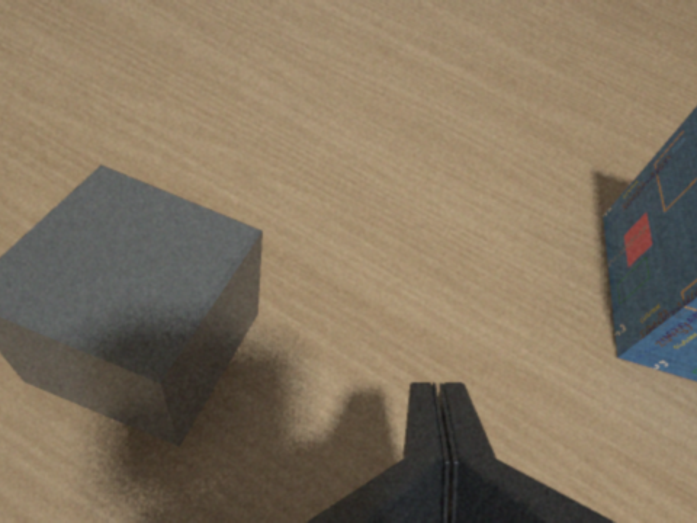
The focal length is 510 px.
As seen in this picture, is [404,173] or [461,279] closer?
[461,279]

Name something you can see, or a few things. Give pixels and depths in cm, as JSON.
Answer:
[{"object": "cube", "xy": [124, 301], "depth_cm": 13.0}]

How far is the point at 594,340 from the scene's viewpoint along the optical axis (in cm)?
21.0

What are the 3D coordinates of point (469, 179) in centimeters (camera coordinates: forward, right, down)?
(25.7, 6.3, -4.2)

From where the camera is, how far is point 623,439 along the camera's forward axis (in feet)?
0.609

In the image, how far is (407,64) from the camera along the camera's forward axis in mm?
309

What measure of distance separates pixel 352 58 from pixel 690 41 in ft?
1.026

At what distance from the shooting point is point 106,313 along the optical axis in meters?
0.128

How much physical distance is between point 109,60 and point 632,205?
0.863 ft

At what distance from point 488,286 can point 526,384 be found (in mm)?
45

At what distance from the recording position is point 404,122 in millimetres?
275

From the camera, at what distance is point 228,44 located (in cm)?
28.8

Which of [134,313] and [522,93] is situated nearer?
[134,313]

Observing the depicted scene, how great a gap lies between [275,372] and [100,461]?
56 millimetres

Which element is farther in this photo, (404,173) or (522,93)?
(522,93)

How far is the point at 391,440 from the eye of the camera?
0.565ft

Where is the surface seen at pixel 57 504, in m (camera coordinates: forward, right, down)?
(0.148, -0.080, 0.067)

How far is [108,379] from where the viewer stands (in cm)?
13.3
